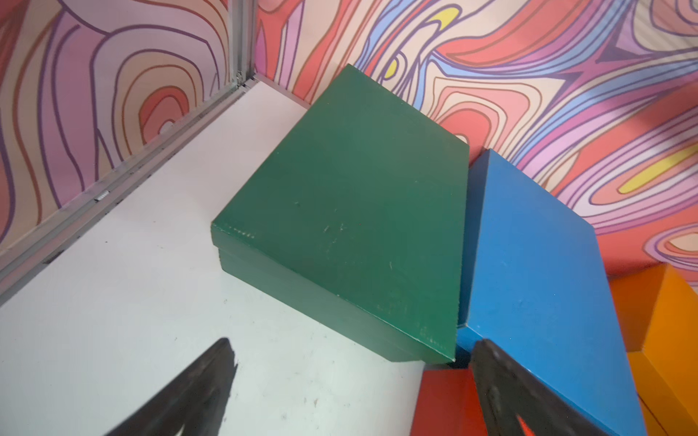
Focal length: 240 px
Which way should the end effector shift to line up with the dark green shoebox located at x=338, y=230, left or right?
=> Left.
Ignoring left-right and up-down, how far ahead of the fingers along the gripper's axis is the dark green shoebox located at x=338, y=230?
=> About 152 mm.
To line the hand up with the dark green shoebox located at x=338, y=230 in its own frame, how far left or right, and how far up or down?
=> Left by 12 mm, down by 38 mm.
